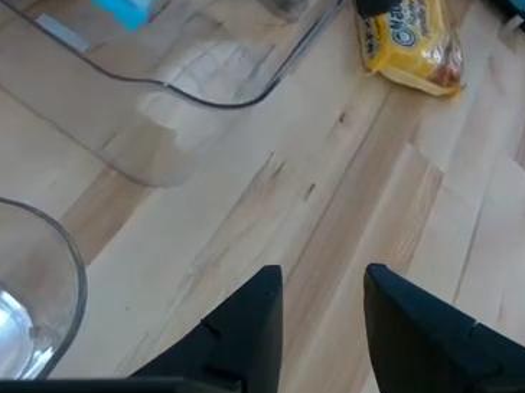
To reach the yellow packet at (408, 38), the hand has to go right.
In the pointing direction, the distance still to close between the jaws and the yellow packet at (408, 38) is 32.3 centimetres.
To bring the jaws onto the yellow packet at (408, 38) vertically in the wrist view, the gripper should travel 5.5 centimetres up.
